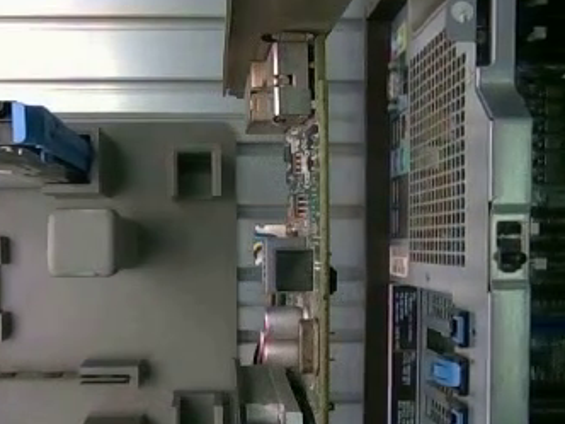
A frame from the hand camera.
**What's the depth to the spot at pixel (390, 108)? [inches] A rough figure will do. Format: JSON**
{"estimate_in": 16}

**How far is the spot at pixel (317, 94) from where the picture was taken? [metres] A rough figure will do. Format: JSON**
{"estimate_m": 0.14}

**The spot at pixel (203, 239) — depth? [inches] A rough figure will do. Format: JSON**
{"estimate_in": 16}

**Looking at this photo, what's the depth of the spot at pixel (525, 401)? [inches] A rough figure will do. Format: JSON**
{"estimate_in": 10}

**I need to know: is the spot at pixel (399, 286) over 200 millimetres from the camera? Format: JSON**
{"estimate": true}

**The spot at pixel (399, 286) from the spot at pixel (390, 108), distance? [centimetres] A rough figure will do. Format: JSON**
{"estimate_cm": 11}

